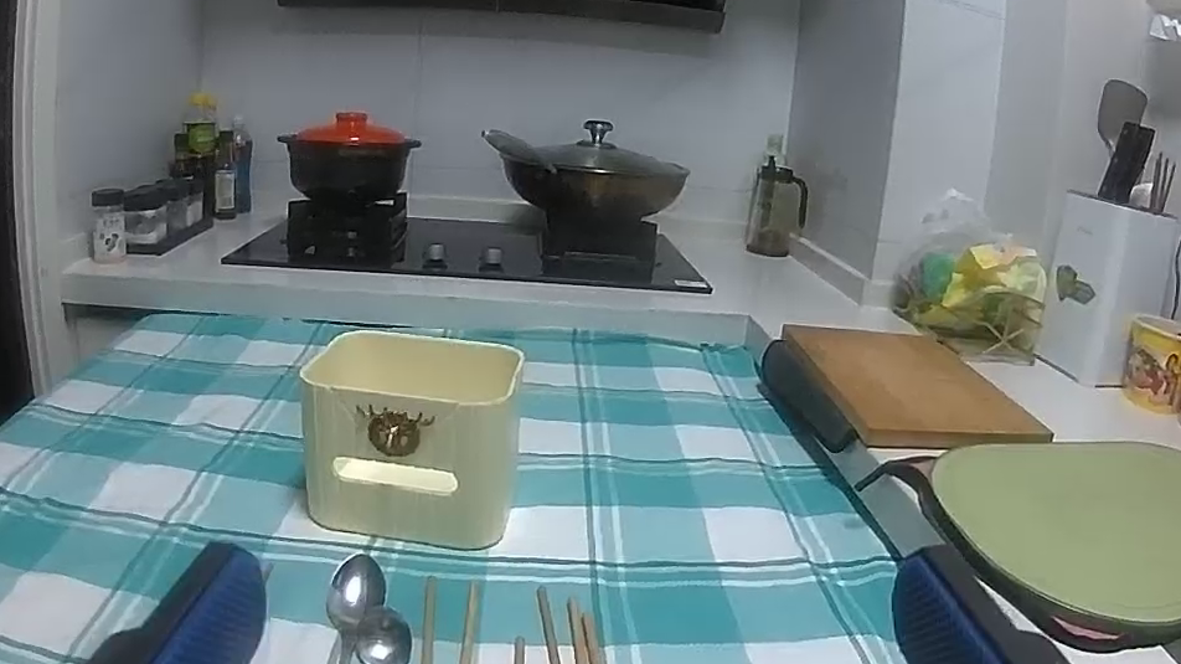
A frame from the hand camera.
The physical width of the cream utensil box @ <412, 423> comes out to 6.3 in.
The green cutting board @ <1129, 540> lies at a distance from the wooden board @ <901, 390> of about 12.1 in.
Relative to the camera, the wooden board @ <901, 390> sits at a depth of 29.0 in.
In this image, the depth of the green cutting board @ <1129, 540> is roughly 18.2 in.
